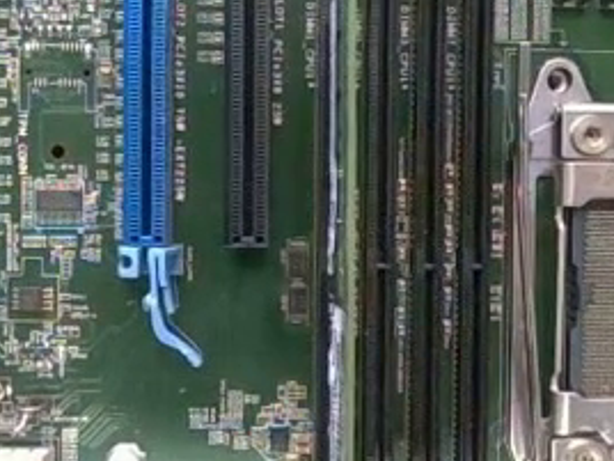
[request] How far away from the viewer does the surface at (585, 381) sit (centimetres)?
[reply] 19.3 centimeters
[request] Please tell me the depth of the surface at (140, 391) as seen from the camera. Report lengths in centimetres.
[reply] 19.2 centimeters
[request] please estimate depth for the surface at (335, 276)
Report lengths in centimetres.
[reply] 19.2 centimeters
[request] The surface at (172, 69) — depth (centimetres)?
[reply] 19.2 centimeters
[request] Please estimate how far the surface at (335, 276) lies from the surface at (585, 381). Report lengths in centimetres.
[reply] 5.9 centimeters
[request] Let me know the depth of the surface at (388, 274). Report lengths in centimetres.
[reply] 19.2 centimeters
